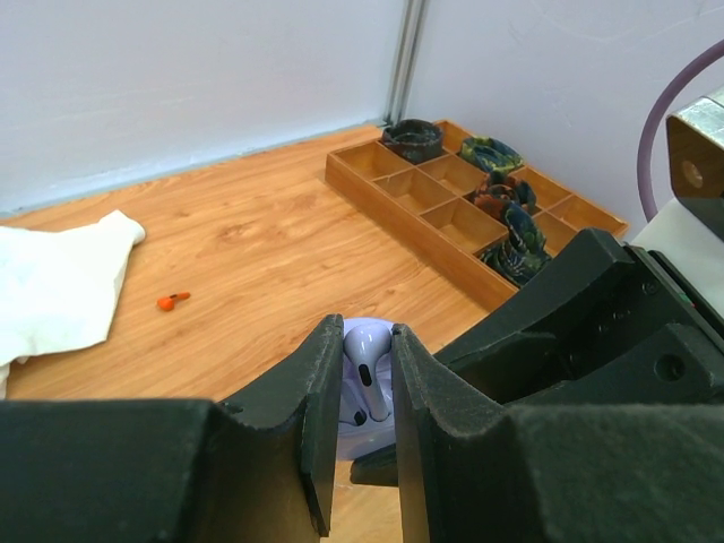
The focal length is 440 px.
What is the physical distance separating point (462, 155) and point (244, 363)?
0.449 m

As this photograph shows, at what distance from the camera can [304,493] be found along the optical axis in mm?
72

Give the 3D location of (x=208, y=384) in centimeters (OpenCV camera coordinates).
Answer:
(-14.3, 9.7, 39.3)

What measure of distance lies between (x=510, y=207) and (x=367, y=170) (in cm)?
25.4

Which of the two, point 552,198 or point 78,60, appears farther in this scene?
point 552,198

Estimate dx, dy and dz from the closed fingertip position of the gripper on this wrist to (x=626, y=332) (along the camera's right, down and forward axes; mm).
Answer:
(91, 1, 4)

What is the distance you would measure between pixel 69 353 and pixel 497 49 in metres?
0.689

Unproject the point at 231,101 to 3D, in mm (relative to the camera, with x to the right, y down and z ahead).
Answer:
(-200, -254, 639)

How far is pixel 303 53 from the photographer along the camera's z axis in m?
0.669

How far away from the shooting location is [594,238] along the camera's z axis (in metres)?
0.157

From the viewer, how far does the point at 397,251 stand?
56.4 cm

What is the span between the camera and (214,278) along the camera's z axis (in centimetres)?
48.4

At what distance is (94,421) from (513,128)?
29.94 inches

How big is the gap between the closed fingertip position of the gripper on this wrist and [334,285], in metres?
0.358

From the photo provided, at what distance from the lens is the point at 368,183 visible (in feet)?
1.906

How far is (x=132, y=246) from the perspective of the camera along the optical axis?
49.9cm

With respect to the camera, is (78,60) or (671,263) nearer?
(671,263)

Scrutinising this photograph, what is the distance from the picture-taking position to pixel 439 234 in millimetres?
522

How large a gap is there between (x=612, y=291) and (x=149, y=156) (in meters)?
0.622

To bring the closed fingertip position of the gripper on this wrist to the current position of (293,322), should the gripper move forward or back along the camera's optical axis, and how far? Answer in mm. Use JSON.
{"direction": "forward", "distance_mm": 308}

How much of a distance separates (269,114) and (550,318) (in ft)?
2.104

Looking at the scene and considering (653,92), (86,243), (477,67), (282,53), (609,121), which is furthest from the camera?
(477,67)

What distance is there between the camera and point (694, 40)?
0.499m

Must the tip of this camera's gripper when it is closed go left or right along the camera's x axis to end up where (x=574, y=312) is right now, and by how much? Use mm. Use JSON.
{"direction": "right", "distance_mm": 77}

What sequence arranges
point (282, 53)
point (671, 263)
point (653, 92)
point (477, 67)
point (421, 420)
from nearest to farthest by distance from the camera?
point (421, 420) → point (671, 263) → point (653, 92) → point (282, 53) → point (477, 67)

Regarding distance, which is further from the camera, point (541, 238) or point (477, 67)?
point (477, 67)

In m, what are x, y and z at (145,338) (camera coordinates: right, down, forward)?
(-0.212, 0.060, 0.417)
